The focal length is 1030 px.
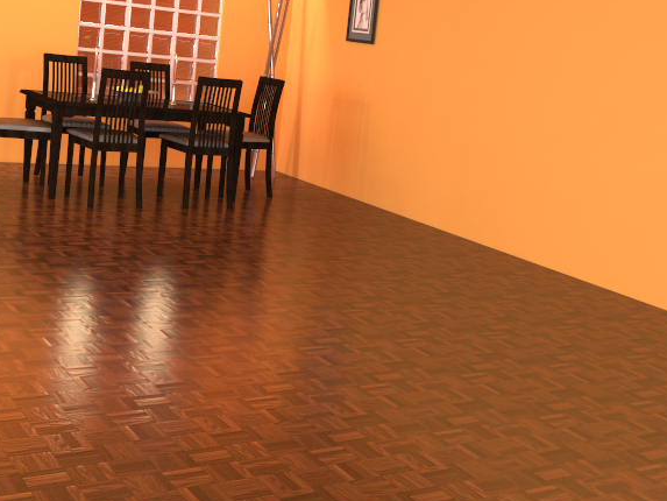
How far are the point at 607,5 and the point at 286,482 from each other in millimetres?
3551

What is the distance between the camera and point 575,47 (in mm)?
5466

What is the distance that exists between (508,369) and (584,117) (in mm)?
2128

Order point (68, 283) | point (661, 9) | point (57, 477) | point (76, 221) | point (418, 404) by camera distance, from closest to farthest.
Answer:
1. point (57, 477)
2. point (418, 404)
3. point (68, 283)
4. point (661, 9)
5. point (76, 221)

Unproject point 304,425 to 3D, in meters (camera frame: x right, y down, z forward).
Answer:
(-0.08, 0.51, 3.05)

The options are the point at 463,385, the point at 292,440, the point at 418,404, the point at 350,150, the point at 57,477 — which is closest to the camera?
the point at 57,477

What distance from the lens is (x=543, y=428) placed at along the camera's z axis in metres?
3.21

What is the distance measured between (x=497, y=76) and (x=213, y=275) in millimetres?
2291

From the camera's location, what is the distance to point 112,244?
204 inches

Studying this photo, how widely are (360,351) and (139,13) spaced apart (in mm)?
4586

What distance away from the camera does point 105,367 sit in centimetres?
339

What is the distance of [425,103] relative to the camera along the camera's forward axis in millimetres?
6663

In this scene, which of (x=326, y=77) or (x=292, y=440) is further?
(x=326, y=77)

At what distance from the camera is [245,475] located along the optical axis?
106 inches

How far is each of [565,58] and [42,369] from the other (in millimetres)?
3406

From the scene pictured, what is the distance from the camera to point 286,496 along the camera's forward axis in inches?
102

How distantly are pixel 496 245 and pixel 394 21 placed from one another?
185 cm

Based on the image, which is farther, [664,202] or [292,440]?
[664,202]

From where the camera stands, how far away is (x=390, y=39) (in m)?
7.00

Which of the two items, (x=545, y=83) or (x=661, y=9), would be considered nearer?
(x=661, y=9)

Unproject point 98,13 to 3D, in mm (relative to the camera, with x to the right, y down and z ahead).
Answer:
(-1672, -1693, 7462)

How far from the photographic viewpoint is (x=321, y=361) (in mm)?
3659

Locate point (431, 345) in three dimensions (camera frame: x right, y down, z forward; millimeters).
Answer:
(378, 365, 3985)
